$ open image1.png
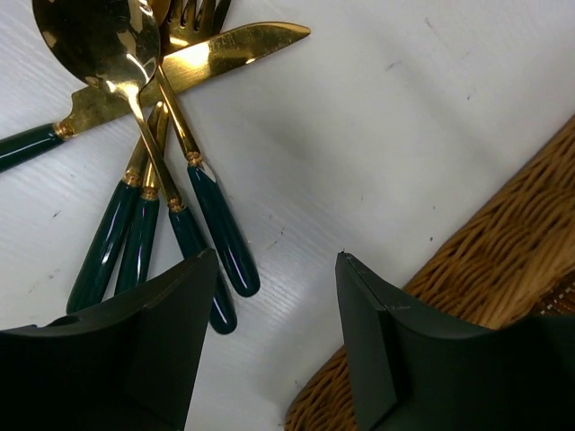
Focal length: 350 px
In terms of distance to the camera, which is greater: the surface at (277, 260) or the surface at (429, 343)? The surface at (277, 260).
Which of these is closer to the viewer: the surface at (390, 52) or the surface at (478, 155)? The surface at (390, 52).
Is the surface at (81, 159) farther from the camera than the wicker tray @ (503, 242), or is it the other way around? The wicker tray @ (503, 242).
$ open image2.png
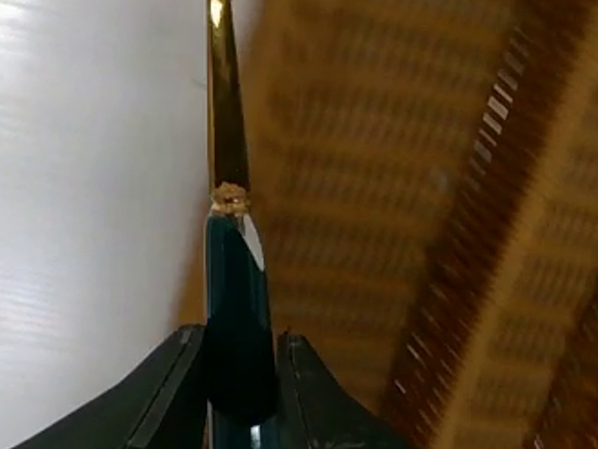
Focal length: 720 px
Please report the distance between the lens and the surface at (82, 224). 259 mm.
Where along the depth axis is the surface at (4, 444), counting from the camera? 275 mm.
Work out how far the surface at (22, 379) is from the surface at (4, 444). 30 mm.
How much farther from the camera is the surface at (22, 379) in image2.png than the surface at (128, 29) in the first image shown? 137 mm.
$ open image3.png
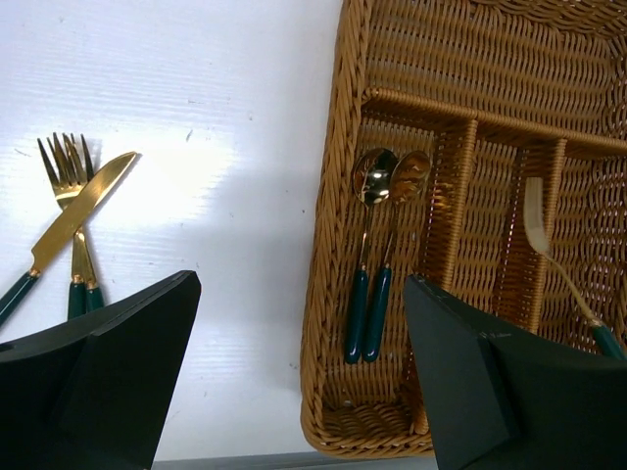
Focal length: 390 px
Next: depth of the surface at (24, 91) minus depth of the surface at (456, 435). 173 mm.
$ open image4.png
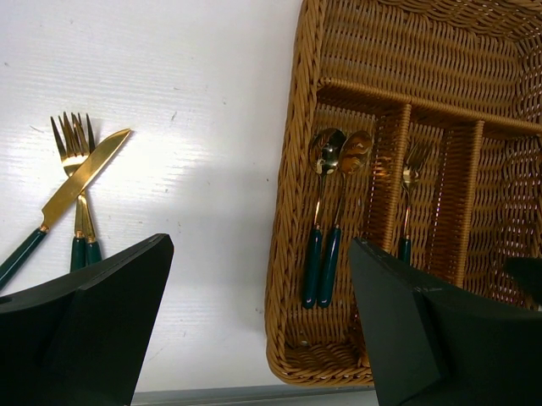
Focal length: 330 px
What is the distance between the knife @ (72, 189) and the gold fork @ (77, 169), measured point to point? 18 mm.
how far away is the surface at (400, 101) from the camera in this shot 298 mm.
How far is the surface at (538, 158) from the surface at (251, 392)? 396 mm.
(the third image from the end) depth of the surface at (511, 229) 245 mm.
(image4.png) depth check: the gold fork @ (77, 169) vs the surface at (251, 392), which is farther The surface at (251, 392).
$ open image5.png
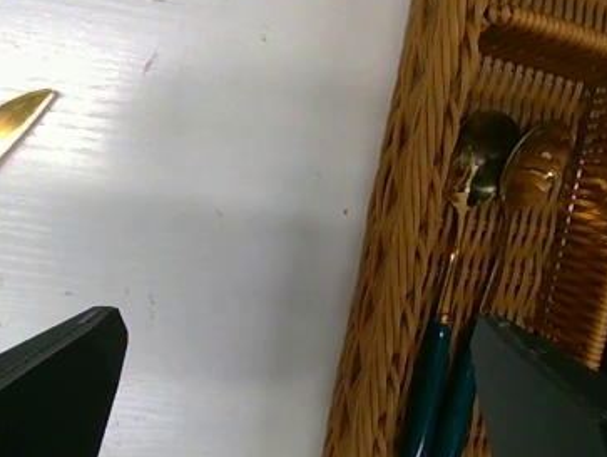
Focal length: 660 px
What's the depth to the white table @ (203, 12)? 280 mm.
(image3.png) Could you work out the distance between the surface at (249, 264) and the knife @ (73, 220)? 134 mm.
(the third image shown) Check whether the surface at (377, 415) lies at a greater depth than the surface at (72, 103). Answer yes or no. Yes.
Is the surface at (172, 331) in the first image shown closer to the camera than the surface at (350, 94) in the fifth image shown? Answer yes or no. Yes.
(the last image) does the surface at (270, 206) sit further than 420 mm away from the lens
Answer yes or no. No.
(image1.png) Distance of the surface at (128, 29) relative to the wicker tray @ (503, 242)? 208 mm.
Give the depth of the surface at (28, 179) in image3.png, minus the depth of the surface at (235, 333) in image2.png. 141 mm.
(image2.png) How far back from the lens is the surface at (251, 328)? 134 mm.
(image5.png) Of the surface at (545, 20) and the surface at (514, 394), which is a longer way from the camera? The surface at (545, 20).
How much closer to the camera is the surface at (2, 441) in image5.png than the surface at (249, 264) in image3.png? 221 mm.
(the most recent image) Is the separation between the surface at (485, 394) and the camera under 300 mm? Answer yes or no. Yes.
